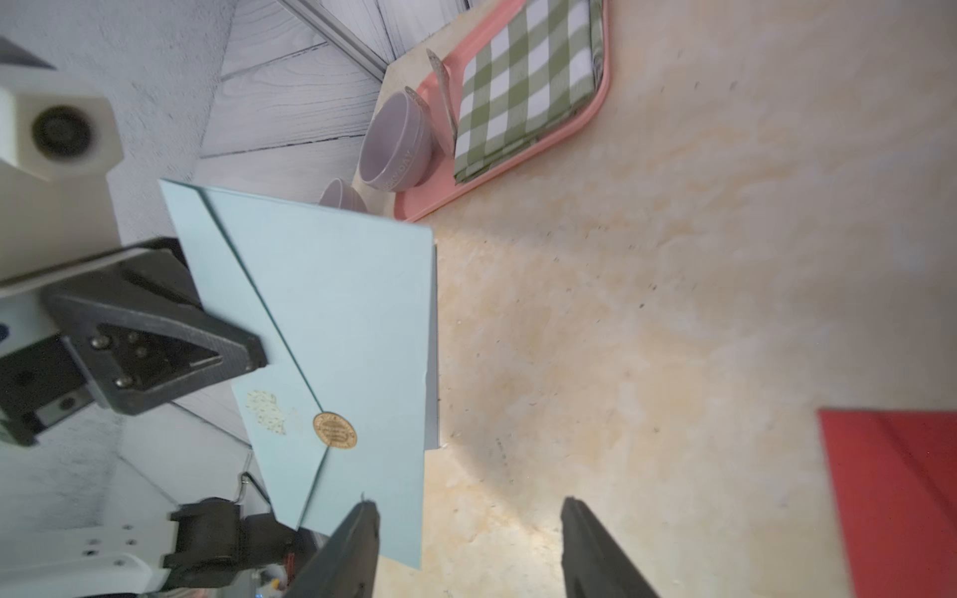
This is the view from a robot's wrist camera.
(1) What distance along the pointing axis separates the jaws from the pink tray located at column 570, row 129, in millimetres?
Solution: Approx. 254 millimetres
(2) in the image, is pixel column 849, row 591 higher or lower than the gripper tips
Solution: Lower
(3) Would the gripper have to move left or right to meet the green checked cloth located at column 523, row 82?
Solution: Right
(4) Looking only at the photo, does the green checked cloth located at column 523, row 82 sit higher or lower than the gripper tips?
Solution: Higher
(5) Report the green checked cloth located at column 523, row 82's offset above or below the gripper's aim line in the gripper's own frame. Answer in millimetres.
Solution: 133 millimetres up
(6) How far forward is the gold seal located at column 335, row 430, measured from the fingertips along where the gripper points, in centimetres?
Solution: Approx. 6 centimetres
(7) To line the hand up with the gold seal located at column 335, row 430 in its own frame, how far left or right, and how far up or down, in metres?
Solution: 0.07 metres left / 0.03 metres down
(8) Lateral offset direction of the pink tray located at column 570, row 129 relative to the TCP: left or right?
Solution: Right
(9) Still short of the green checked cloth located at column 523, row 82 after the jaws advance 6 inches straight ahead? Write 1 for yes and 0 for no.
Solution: 1
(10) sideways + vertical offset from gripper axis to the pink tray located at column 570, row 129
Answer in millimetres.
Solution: 80 millimetres right / 94 millimetres up
